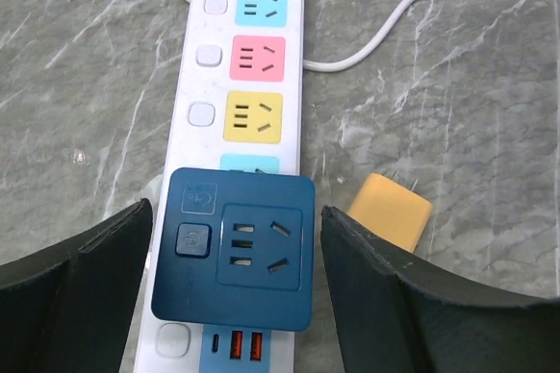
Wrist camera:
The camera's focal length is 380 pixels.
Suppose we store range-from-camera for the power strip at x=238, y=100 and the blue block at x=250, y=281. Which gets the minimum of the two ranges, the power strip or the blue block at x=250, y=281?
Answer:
The blue block
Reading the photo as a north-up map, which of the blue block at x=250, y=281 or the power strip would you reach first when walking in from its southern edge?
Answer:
The blue block
